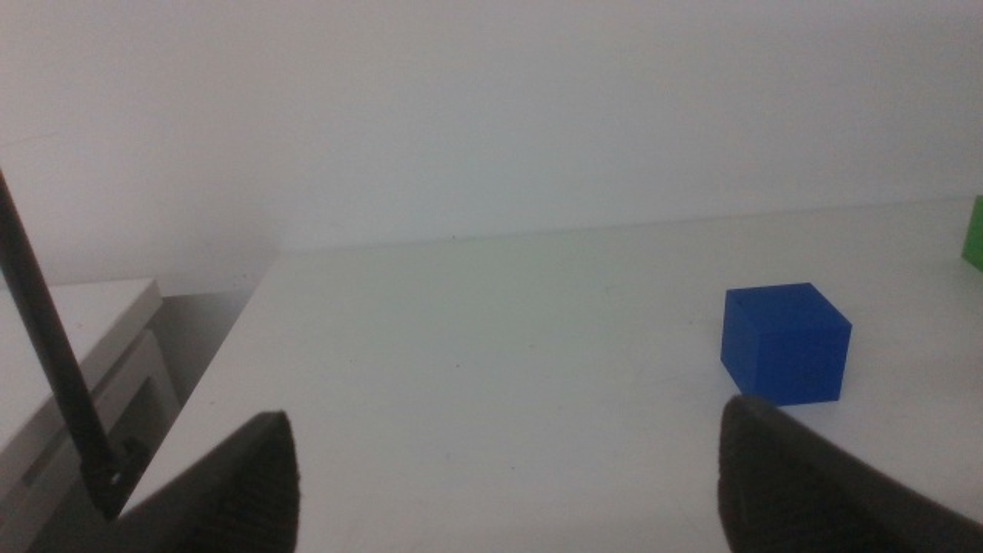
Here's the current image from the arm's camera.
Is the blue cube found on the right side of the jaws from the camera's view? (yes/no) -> yes
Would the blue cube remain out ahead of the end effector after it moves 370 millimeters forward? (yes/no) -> no
